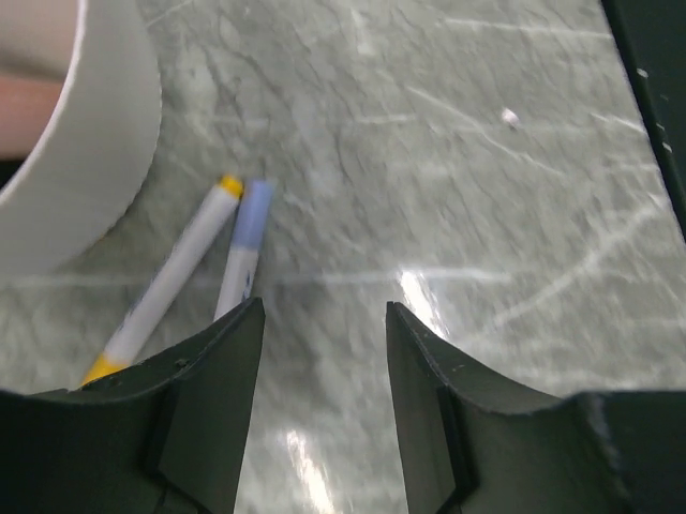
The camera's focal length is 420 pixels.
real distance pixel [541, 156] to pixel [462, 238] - 6 cm
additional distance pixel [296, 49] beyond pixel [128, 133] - 7 cm
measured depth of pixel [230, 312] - 13 cm
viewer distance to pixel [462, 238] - 21 cm
